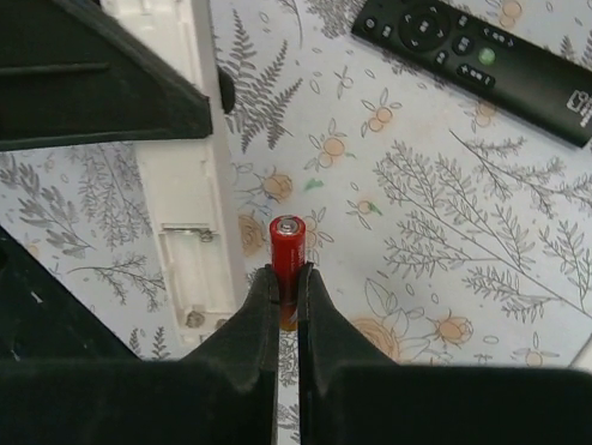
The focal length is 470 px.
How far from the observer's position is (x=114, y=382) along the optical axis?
33mm

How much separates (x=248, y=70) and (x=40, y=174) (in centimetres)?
17.6

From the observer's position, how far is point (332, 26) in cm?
29.9

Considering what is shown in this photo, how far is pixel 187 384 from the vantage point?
0.110ft

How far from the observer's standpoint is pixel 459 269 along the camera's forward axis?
28.1 centimetres

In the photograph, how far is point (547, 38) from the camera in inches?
10.67

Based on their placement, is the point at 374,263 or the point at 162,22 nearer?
the point at 162,22

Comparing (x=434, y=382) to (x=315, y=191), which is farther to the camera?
(x=315, y=191)

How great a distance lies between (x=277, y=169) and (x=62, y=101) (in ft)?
0.554

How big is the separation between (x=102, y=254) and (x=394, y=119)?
22.2 centimetres

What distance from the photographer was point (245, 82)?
1.026 ft

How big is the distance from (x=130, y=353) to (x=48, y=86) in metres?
0.231

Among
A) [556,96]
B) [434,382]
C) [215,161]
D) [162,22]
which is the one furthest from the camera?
[556,96]

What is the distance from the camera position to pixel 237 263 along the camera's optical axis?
0.194 metres

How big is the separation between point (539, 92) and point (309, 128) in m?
0.134

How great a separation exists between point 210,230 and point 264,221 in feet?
0.431

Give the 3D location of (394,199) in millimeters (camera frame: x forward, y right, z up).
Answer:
(290, 61, 14)

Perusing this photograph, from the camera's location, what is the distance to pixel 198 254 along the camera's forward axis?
18.6cm

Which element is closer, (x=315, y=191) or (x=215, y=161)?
(x=215, y=161)

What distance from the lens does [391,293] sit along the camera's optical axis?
29.0cm

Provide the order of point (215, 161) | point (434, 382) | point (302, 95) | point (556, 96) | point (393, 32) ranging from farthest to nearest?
1. point (302, 95)
2. point (393, 32)
3. point (556, 96)
4. point (215, 161)
5. point (434, 382)

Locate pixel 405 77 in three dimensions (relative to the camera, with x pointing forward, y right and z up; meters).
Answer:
(0.289, 0.068, 0.089)

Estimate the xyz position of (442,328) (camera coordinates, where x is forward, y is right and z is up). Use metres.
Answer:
(0.283, 0.088, -0.063)
